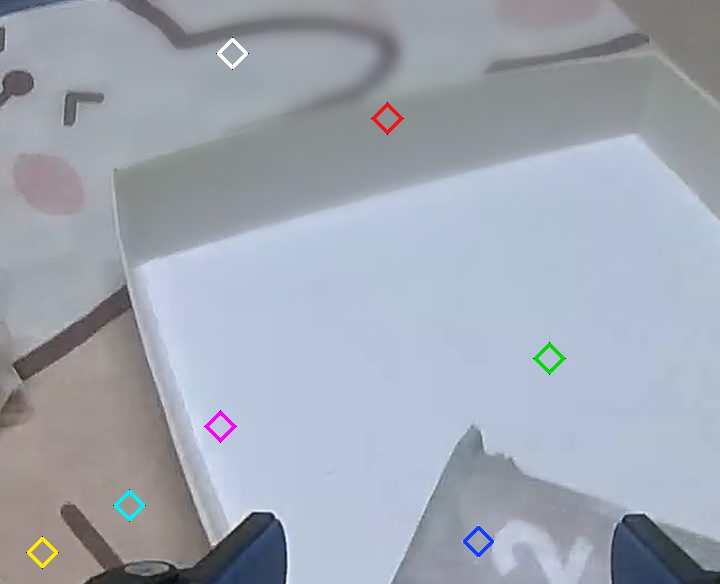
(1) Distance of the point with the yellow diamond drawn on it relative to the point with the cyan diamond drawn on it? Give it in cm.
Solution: 3.5
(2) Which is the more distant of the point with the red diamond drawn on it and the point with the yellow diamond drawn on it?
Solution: point with the red diamond drawn on it
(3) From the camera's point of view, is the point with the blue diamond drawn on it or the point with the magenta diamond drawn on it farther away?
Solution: point with the magenta diamond drawn on it
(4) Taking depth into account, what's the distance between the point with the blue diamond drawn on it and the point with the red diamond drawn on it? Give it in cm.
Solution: 18.9
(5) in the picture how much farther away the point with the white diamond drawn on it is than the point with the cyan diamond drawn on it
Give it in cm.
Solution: 18.0
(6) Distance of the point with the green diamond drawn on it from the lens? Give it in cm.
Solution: 31.7
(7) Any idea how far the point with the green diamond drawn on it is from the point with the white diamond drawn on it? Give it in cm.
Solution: 25.5
